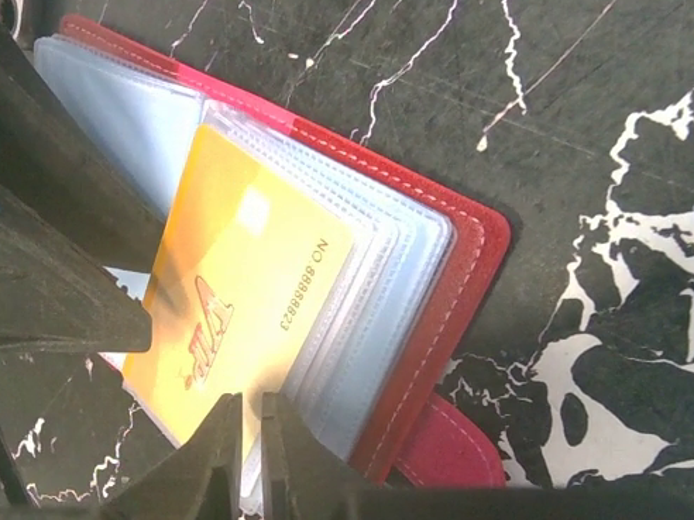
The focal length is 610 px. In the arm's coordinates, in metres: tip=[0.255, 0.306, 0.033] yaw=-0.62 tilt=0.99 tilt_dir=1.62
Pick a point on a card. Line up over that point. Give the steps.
Card: pixel (256, 245)
Where the gripper would land: (299, 389)
Error right in the picture: about 0.000 m
Error up in the picture: about 0.038 m
Picture right, in the arm's axes = (cos(yaw), sin(yaw)) = (cos(-0.62), sin(-0.62)) = (0.814, -0.581)
Picture up, in the arm's axes = (-sin(yaw), cos(yaw)) = (0.581, 0.814)
Move = error right * picture right + error up * picture up = 0.000 * (0.814, -0.581) + 0.038 * (0.581, 0.814) = (0.022, 0.031) m
New position = tip + move = (0.255, 0.306) + (0.022, 0.031) = (0.277, 0.337) m
Distance to move = sqrt(0.022^2 + 0.031^2) = 0.038 m
Lined up to begin with (within 0.02 m)? 0.038 >= 0.02, so no
